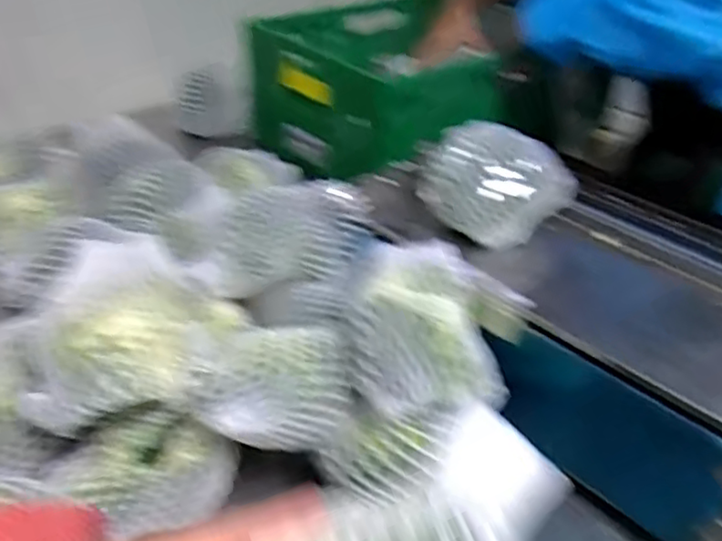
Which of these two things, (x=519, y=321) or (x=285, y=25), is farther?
(x=285, y=25)

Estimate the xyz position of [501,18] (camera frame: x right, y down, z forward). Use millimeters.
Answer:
(268, -479, 1263)

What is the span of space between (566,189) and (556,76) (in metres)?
0.453

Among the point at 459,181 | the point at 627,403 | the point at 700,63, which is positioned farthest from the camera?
the point at 700,63

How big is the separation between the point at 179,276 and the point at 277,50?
0.568m

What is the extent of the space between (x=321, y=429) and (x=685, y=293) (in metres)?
0.366

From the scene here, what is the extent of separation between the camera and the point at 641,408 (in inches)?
22.85

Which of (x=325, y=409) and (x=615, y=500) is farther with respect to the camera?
(x=615, y=500)

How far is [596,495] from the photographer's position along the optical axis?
0.640 meters

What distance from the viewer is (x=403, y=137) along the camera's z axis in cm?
108.3

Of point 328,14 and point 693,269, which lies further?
point 328,14

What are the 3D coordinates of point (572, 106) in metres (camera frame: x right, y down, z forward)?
(0.369, -0.287, 1.157)

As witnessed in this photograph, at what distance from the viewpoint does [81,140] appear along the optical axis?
1.029m

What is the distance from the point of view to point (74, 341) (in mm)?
529

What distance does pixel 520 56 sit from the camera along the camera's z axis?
101.2 cm

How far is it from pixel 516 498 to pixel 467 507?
0.125 feet

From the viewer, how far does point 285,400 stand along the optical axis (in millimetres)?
534

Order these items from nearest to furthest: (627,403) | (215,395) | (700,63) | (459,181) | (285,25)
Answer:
1. (215,395)
2. (627,403)
3. (459,181)
4. (700,63)
5. (285,25)

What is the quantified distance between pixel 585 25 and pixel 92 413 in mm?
804

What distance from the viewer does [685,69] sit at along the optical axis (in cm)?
90.9

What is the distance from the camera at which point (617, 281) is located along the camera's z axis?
65.5 centimetres

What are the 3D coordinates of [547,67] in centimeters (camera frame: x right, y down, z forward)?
(29.5, -32.1, 105.1)

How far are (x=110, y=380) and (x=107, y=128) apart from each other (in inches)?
26.90
